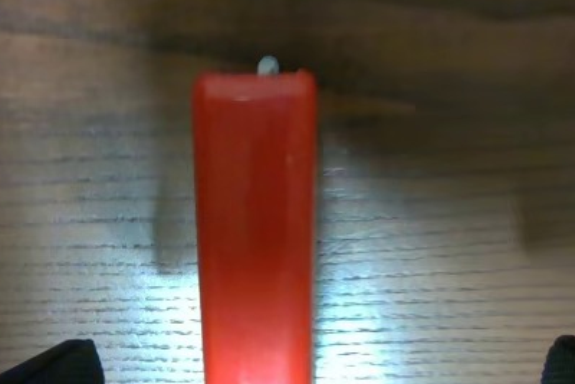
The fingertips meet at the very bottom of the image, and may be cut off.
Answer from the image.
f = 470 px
The red utility knife located at (255, 125) is positioned to the gripper's left.
The distance from the camera to the red utility knife located at (255, 125) is 3.2 inches.
